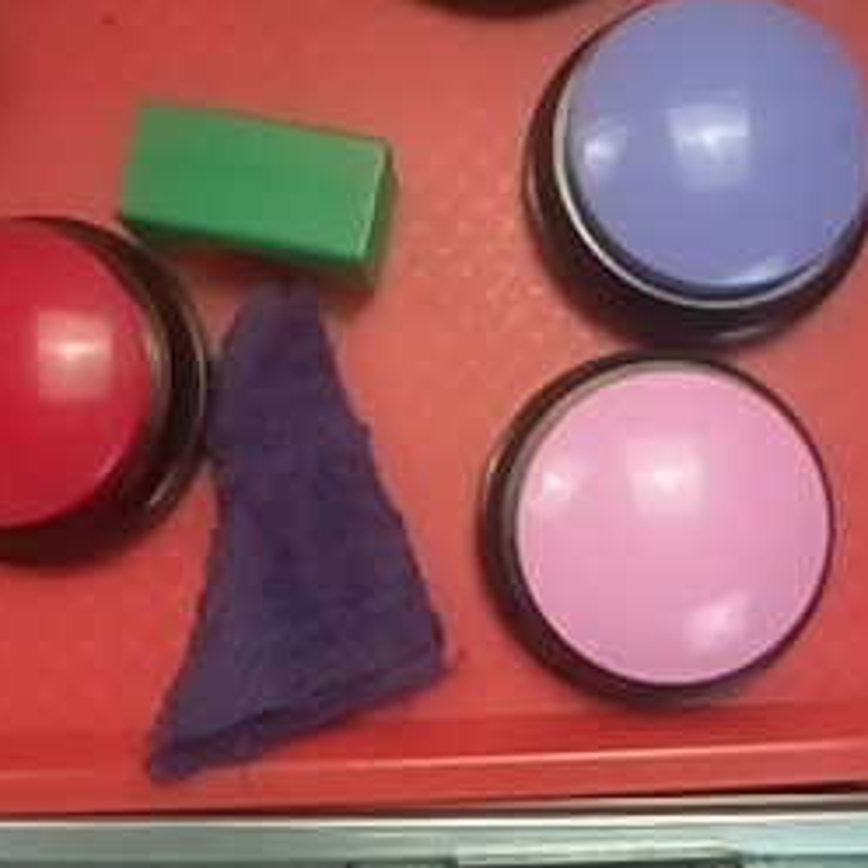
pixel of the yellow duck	not in frame
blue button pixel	(708, 155)
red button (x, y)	(26, 383)
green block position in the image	(257, 190)
